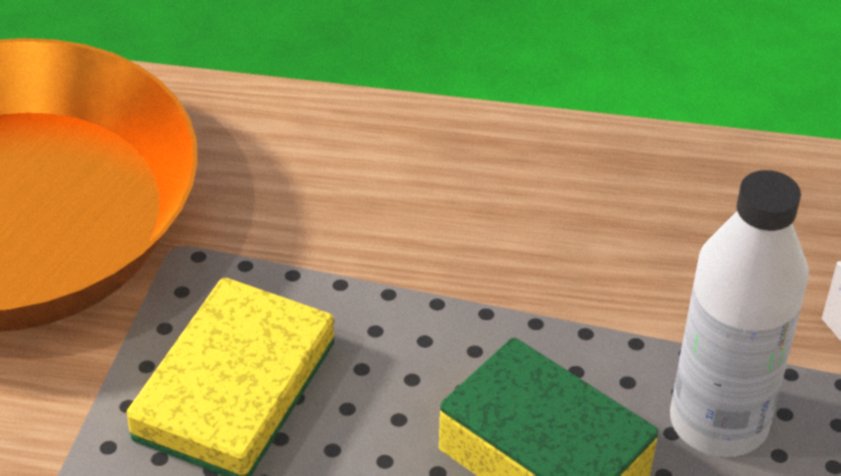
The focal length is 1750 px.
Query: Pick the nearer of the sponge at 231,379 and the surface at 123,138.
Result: The sponge at 231,379
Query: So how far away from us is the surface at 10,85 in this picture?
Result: Approx. 45.3 inches
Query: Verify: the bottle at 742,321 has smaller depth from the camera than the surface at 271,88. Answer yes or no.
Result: Yes
